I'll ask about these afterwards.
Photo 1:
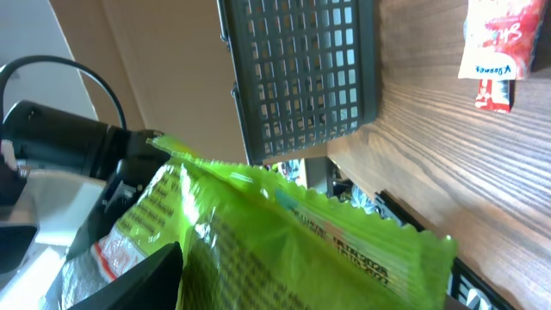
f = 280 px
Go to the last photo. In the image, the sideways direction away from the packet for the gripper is left.
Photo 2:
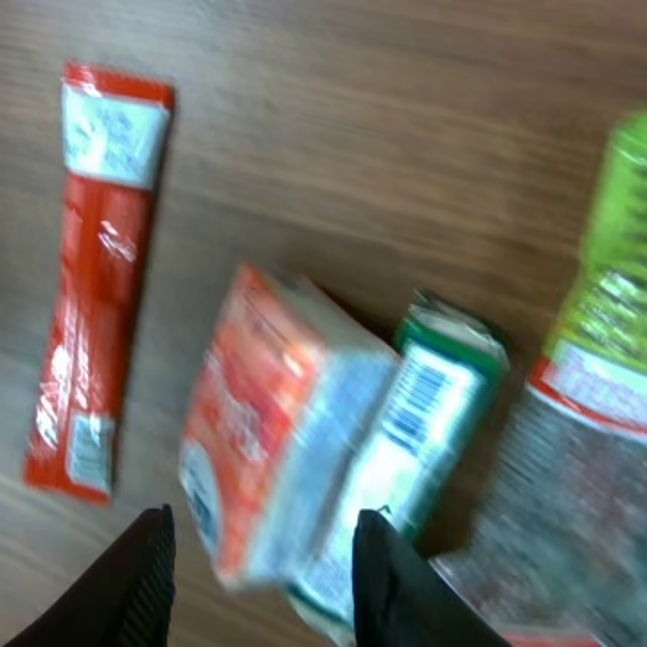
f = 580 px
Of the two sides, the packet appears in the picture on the left.
